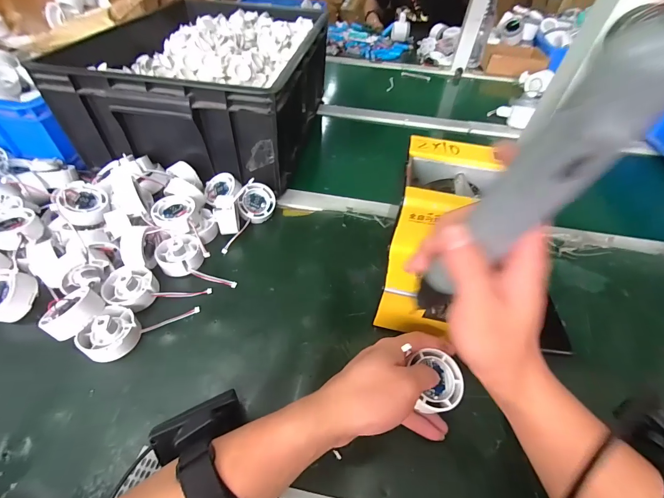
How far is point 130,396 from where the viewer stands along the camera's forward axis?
301 mm

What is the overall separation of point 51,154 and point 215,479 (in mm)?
562

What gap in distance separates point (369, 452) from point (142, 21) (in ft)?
2.812

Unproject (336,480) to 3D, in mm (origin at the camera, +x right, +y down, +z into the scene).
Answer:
(3, 194, 261)

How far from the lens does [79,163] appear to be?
519 millimetres

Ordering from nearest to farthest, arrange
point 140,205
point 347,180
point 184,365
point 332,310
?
point 184,365, point 332,310, point 140,205, point 347,180

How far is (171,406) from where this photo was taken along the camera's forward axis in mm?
300

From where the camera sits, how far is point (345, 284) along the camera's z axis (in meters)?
0.399

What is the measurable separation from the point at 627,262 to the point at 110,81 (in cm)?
72.9

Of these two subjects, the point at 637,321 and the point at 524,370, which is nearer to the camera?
the point at 524,370

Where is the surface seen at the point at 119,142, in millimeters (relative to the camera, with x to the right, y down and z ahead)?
(-339, -168, 489)

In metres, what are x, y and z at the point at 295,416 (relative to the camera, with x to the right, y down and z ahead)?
(-0.028, 0.123, 0.228)

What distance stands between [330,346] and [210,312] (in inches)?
5.87

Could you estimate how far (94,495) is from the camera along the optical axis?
246 millimetres

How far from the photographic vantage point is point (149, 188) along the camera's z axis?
18.17 inches

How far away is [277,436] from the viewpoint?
218mm

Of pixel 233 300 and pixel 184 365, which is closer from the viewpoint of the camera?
pixel 184 365

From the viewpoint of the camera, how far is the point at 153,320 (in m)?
0.359

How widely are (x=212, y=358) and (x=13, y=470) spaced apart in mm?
174

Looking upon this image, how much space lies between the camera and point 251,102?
399 millimetres

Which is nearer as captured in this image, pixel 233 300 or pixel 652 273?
pixel 233 300

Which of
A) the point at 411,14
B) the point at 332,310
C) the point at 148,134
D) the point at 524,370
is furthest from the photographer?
the point at 411,14

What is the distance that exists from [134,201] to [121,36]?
1.450 feet
